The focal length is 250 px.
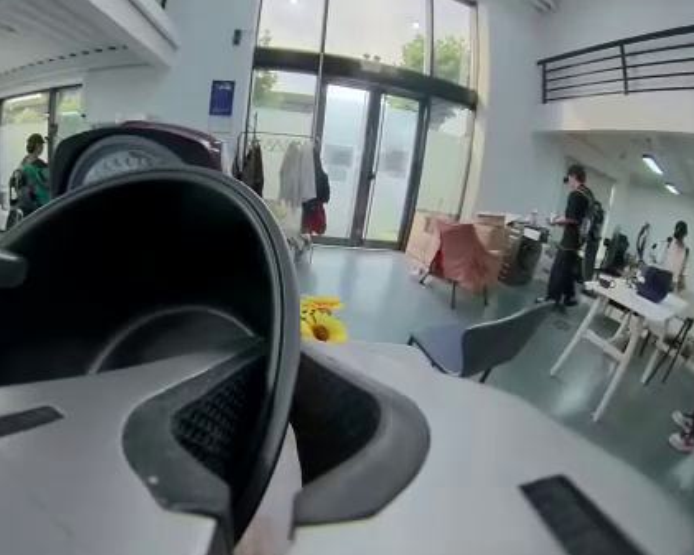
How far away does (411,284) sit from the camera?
2990 mm

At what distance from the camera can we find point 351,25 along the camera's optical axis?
238.2 centimetres

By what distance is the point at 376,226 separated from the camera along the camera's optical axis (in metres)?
3.800

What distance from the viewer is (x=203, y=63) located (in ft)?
6.333

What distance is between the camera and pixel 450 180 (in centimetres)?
380.2

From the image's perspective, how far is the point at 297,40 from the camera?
2.285m

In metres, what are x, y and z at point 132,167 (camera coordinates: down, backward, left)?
(-0.115, -0.193, 0.237)

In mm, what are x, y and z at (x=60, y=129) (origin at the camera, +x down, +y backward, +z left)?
(-1569, -1334, 3298)

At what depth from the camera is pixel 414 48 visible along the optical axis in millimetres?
2751

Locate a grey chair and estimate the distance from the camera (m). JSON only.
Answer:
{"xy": [495, 343], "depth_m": 0.978}

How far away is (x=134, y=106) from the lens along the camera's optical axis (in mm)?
1869

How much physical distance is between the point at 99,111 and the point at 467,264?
4.783 meters

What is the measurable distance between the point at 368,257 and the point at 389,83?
98.57 inches

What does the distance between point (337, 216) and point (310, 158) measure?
108.9 cm

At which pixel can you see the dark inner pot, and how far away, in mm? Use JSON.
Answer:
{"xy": [114, 280], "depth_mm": 123}

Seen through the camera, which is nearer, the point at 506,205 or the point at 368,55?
the point at 368,55

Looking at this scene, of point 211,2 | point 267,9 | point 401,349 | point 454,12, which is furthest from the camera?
point 454,12

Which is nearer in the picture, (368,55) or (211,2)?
(211,2)

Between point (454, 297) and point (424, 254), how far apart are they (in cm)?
91.5
